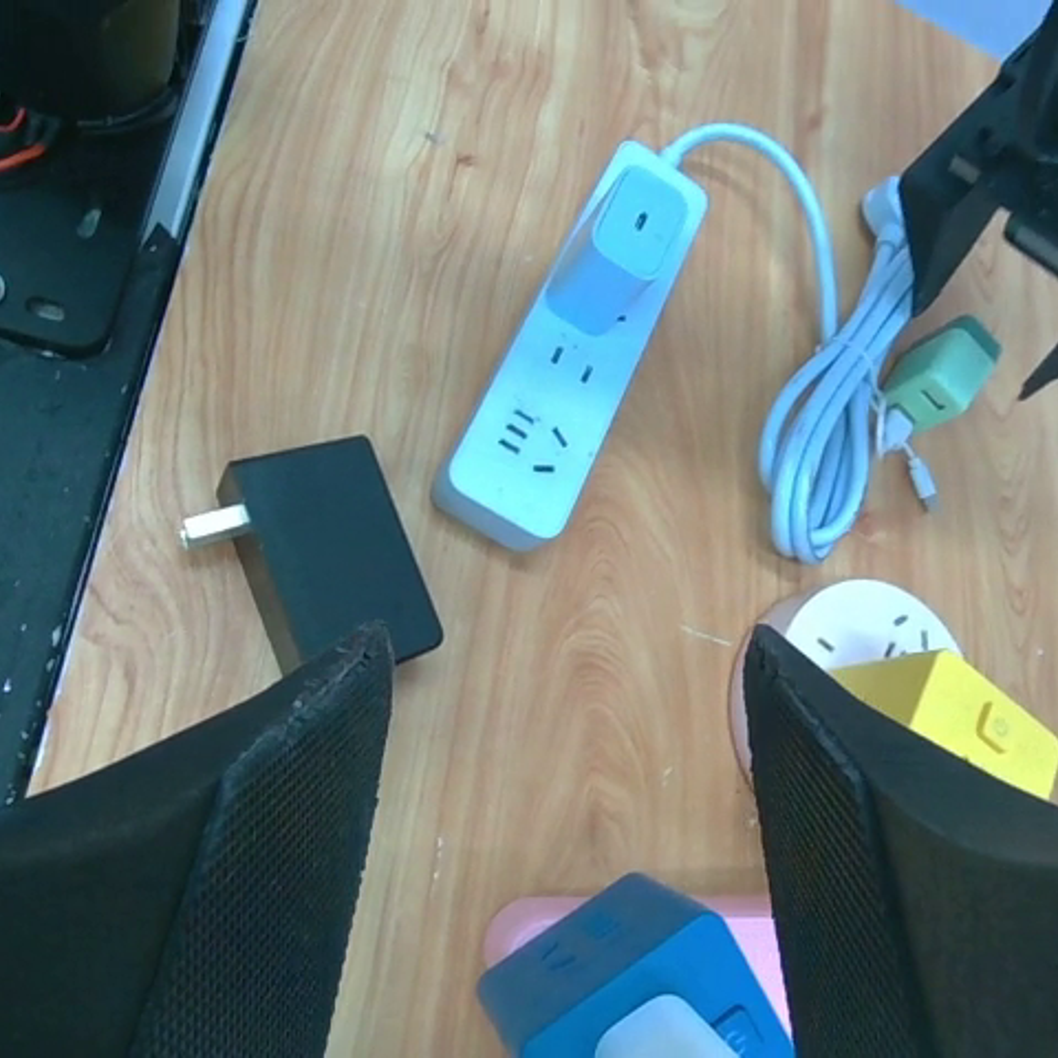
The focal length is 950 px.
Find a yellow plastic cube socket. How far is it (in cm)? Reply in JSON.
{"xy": [926, 688], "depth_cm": 29.2}
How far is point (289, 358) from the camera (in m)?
0.322
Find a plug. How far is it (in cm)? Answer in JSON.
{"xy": [305, 516], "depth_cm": 28.0}
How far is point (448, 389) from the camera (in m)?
0.346
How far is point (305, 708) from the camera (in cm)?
10.7
